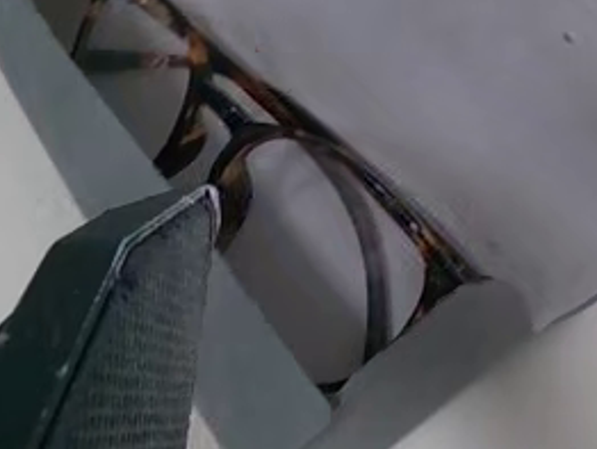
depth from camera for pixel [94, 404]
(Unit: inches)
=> approximately 2.8 in
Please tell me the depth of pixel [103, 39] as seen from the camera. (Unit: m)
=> approximately 0.235 m
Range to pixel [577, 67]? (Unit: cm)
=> approximately 19.4 cm
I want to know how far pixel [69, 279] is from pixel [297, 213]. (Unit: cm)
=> approximately 12.5 cm
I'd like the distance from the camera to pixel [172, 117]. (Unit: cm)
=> approximately 22.0 cm
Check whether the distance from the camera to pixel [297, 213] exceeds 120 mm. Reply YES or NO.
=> YES
